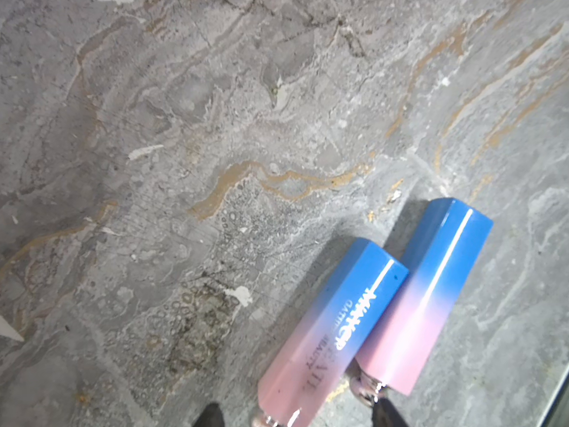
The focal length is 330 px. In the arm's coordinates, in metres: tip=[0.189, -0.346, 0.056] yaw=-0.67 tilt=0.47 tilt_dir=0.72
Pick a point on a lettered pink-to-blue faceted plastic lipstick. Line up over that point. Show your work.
Lettered pink-to-blue faceted plastic lipstick: at (332, 333)
Spot straight below the gripper: (292, 377)
Offset right in the image ~ 0.014 m
Offset up in the image ~ 0.014 m
Image right, in the arm's axes = (cos(yaw), sin(yaw)) = (cos(-0.67), sin(-0.67)) = (0.784, -0.621)
Image up, in the arm's axes = (-sin(yaw), cos(yaw)) = (0.621, 0.784)
Move = offset right * image right + offset up * image up = 0.014 * (0.784, -0.621) + 0.014 * (0.621, 0.784) = (0.020, 0.002) m
Target = tip + move = (0.189, -0.346) + (0.020, 0.002) = (0.209, -0.344) m
Length of the move = sqrt(0.020**2 + 0.002**2) = 0.02010 m
Lined up before the move (within 0.02 m)? 0.02010 >= 0.02, so no
